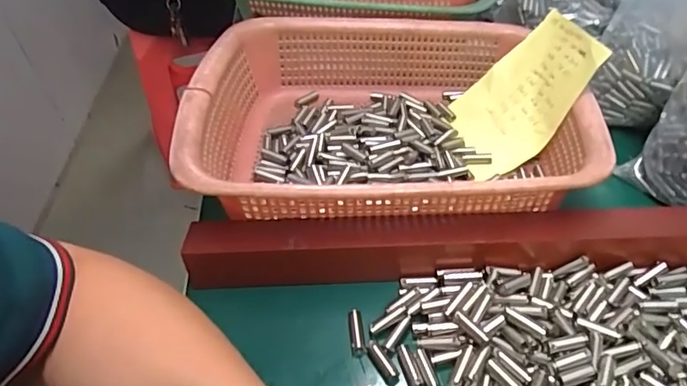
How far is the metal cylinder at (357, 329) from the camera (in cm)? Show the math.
Edge pixels: (354, 308), (359, 356)
Actual size ≈ 2.9 cm
Size in the image = √((359 − 354)² + (356 − 308)²) = 48 px
Focal length ≈ 510 px
Distance = focal length × actual size ÷ size in the image = 510 × 2.9 ÷ 48 = 30.8 cm
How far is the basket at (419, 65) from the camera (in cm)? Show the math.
Edge pixels: (173, 124), (606, 124)
Actual size ≈ 34.7 cm
Size in the image = 606 − 173 = 433 px
Distance = focal length × actual size ÷ size in the image = 510 × 34.7 ÷ 433 = 40.9 cm
